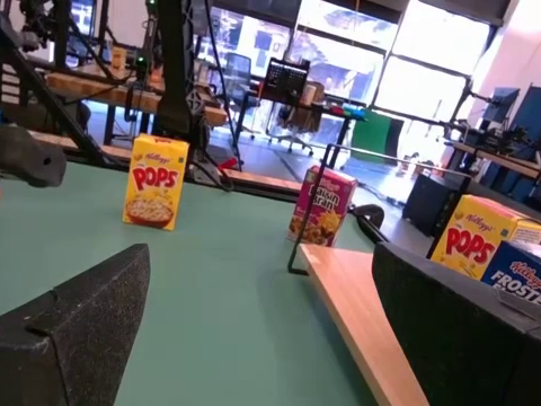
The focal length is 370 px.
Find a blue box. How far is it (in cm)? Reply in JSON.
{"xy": [529, 271], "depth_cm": 27.6}
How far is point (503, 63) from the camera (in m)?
3.738
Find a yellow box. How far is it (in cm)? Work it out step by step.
Position in the image: (159, 159)
Edges: (147, 225), (162, 138)
Size in the image = √((162 − 147)² + (225 − 138)²) = 88 px
Real size ≈ 13.8 cm
Depth = focal length × real size / size in the image = 370 × 13.8 / 88 = 58.0 cm
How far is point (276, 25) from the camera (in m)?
3.697
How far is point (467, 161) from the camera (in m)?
3.506
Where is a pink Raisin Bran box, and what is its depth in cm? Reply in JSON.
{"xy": [336, 187], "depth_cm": 58.0}
